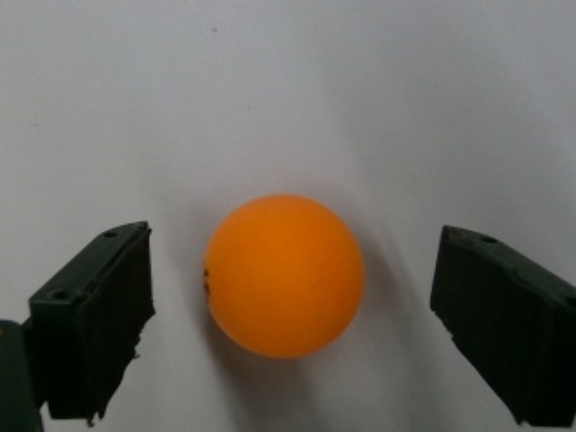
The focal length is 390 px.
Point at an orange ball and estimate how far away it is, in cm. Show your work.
Position in the image: (283, 274)
Endpoints: (283, 195), (283, 357)
Apparent size = 357 - 195 = 162 px
Real size ≈ 3.9 cm
Depth = focal length * real size / apparent size = 390 * 3.9 / 162 = 9.4 cm
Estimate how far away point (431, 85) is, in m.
0.126
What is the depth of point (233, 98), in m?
0.129
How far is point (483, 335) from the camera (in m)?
0.075
